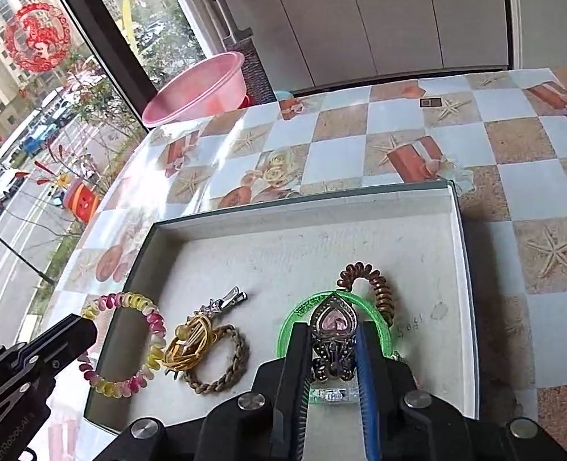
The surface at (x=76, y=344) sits 0.176 metres from the camera.
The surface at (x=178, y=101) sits 1.209 metres from the camera.
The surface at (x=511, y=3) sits 0.875 metres from the camera.
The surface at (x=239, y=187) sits 0.390 metres from the camera.
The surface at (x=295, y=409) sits 0.074 metres from the camera.
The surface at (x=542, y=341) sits 0.170 metres from the camera.
